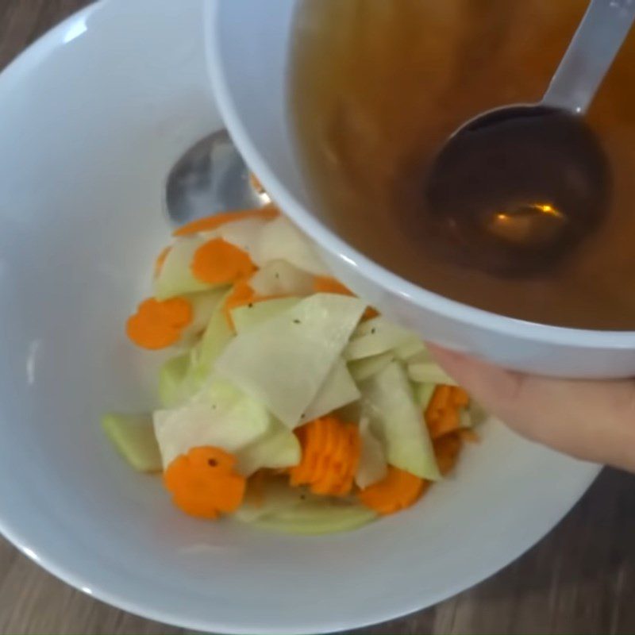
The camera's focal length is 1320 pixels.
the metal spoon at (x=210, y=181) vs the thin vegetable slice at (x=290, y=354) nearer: the thin vegetable slice
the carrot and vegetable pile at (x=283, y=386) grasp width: 116 millimetres
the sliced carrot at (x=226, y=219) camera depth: 496 millimetres
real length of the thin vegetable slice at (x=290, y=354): 49 millimetres
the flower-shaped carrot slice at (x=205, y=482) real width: 27 millimetres
